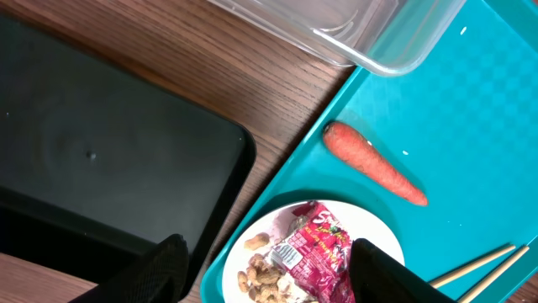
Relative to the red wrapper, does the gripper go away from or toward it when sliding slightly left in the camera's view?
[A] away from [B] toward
[A]
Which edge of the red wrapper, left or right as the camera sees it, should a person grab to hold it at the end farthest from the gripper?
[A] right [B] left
[A]
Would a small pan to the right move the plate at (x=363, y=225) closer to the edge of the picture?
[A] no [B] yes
[A]
